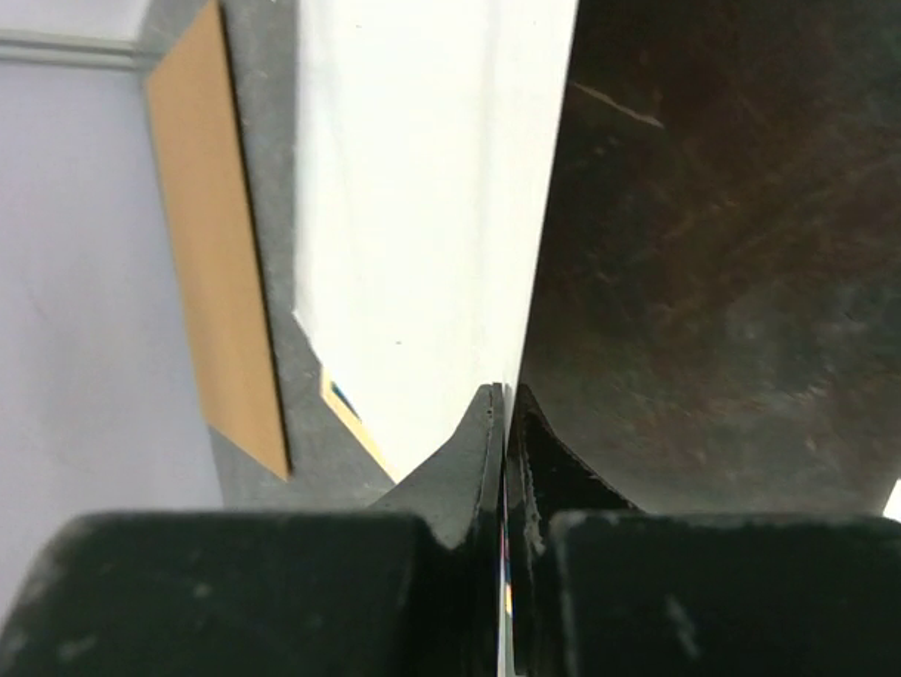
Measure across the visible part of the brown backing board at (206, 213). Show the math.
True span ≈ 40.2 cm
Endpoints: (181, 38), (242, 449)
Apparent span = √((242 - 181)² + (449 - 38)²) = 416 px
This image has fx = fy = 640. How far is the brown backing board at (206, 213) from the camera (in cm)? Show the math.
Distance from the camera = focal length · true span / apparent span = 640 · 40.2 / 416 = 61.8 cm
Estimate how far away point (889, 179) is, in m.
0.157
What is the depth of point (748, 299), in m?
0.192
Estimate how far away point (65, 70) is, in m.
0.801
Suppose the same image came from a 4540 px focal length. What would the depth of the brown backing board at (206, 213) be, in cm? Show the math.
Distance from the camera = focal length · true span / apparent span = 4540 · 40.2 / 416 = 438.7 cm
